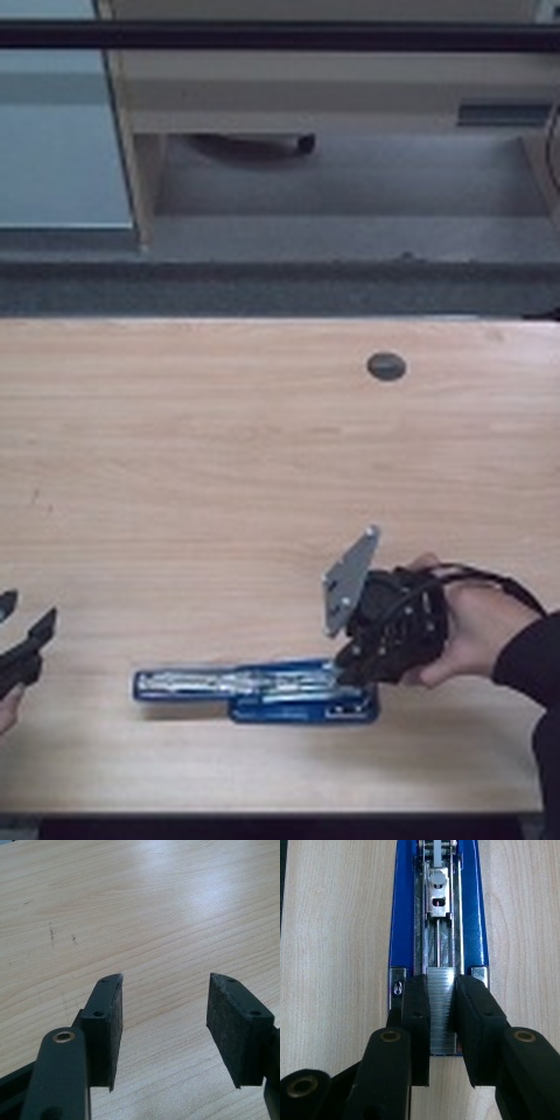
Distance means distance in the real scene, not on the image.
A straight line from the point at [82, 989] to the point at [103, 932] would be 7.0 centimeters long.
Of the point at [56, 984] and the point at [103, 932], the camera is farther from the point at [103, 932].
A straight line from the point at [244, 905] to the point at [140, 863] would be 15.0 centimeters long.
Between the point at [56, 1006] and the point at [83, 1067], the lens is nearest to the point at [83, 1067].
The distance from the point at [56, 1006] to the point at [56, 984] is 2.3 centimeters.
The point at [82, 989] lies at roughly 20.8 centimeters from the camera.
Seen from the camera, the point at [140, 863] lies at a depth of 33.0 centimeters.
